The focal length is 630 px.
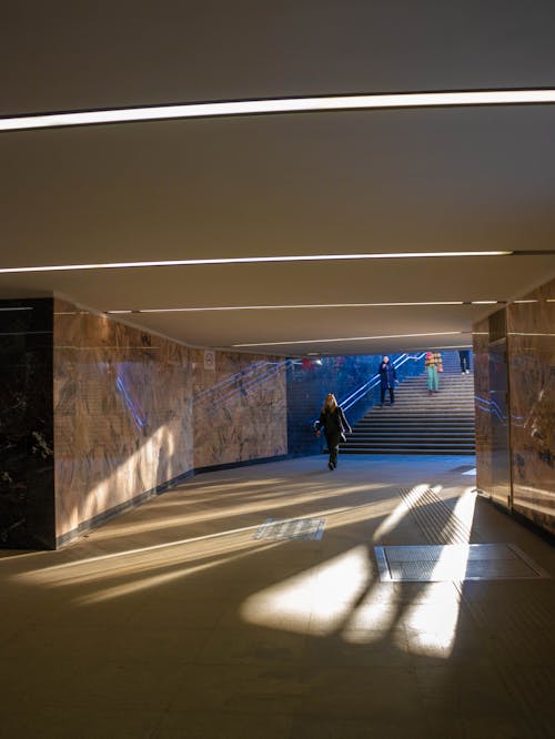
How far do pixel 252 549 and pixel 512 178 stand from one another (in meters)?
4.92

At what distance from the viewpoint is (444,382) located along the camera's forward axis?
24.7 m

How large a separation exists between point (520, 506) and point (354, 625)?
4526mm

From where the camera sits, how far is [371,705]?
347 centimetres

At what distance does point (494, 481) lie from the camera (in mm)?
9812

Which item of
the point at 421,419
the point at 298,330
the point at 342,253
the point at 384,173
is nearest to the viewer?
the point at 384,173

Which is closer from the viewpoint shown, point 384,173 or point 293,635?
point 384,173

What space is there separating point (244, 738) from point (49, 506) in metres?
4.87

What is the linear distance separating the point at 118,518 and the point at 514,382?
5968 mm

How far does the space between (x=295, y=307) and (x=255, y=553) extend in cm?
351

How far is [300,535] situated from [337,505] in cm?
223

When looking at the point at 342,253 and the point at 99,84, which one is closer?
the point at 99,84

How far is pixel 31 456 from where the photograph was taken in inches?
290

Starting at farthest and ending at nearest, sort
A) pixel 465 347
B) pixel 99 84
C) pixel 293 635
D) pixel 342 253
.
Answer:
pixel 465 347 > pixel 342 253 > pixel 293 635 > pixel 99 84

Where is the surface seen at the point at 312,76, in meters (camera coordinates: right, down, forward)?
(0.14, -1.17, 2.51)

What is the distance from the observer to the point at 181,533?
810 cm

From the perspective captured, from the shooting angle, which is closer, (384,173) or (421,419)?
(384,173)

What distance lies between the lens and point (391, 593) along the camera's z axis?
17.8 ft

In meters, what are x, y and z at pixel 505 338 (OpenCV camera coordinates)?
(3.32, -0.44, 9.16)

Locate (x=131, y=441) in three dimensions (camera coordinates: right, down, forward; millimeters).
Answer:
(-2370, 1163, 10227)

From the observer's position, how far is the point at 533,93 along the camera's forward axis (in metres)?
2.68

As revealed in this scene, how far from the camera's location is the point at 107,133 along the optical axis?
2994 millimetres

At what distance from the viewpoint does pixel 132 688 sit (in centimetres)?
376
